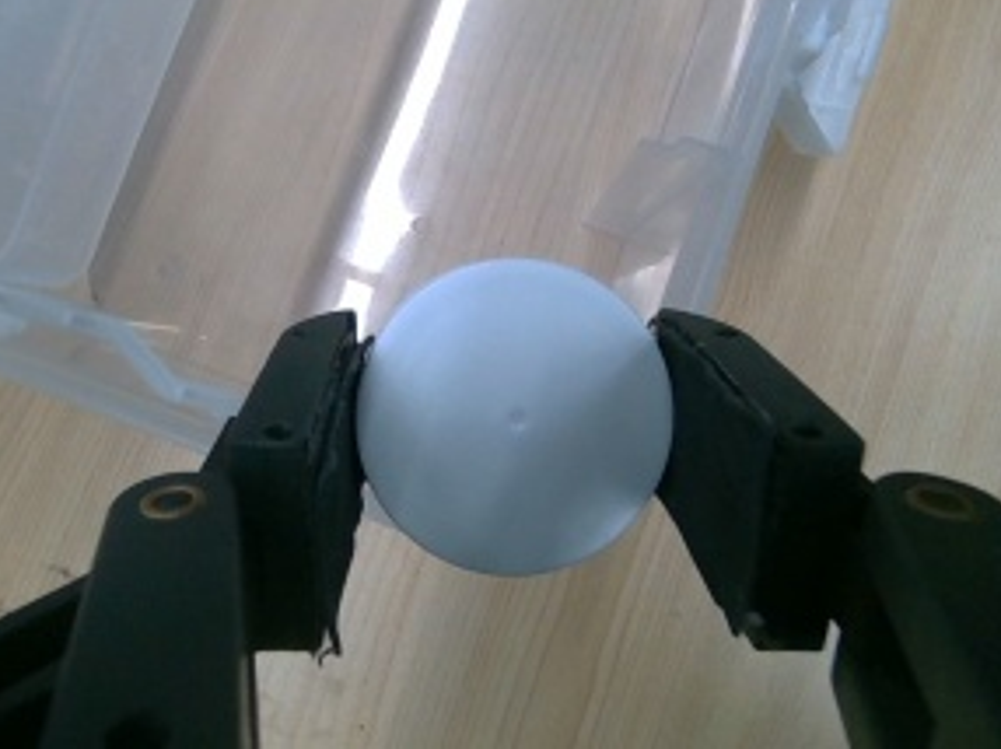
(1) Grasp planning: width of the white ball @ column 516, row 404 (cm)? A rough figure will do. Tell me briefly.
Solution: 4 centimetres
